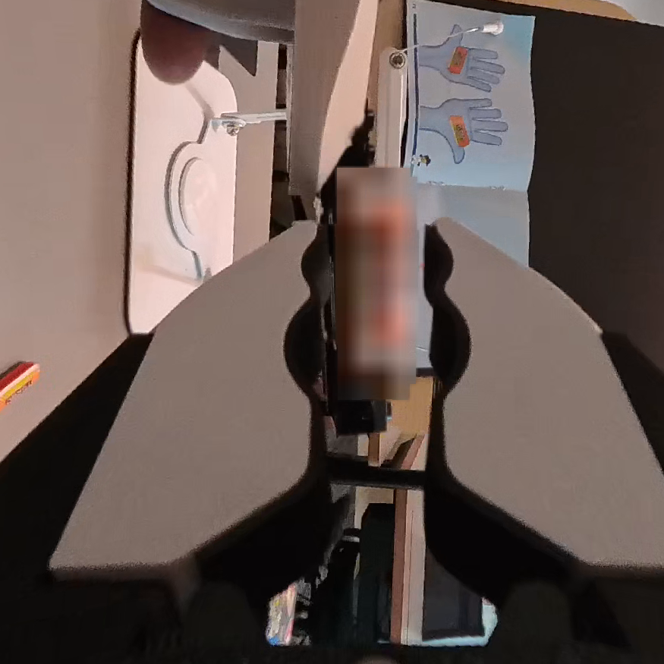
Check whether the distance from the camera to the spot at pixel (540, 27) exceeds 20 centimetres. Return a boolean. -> True
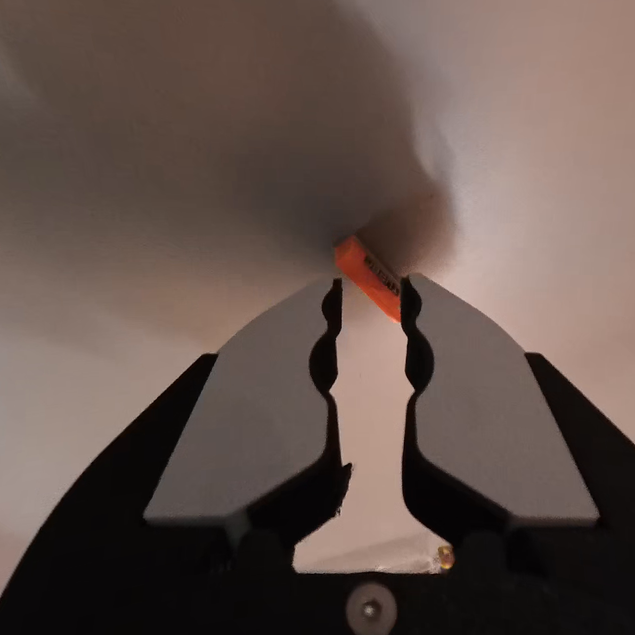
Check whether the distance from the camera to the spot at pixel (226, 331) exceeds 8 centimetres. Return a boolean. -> True
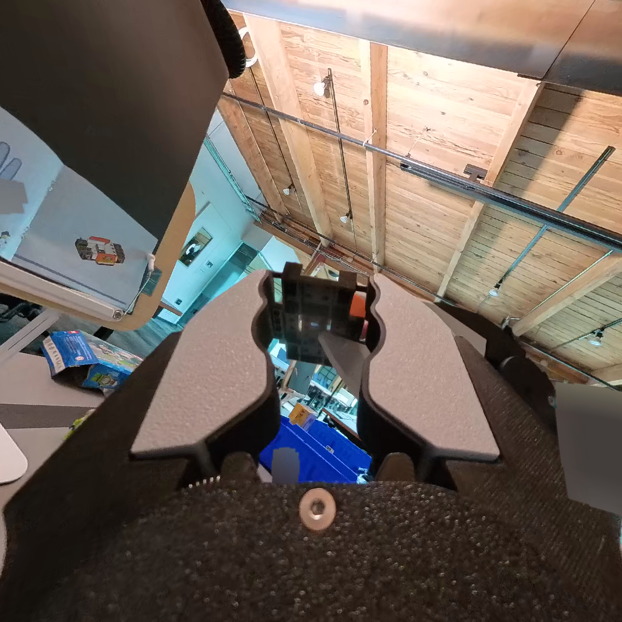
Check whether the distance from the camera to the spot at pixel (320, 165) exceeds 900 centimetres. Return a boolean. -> False
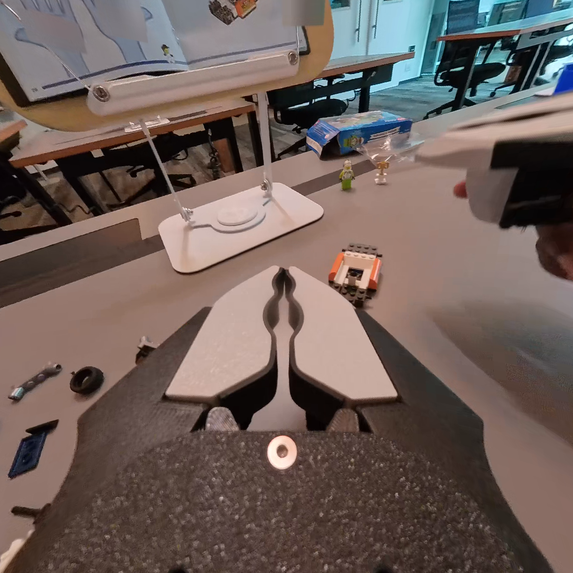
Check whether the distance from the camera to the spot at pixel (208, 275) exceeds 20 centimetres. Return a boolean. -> True
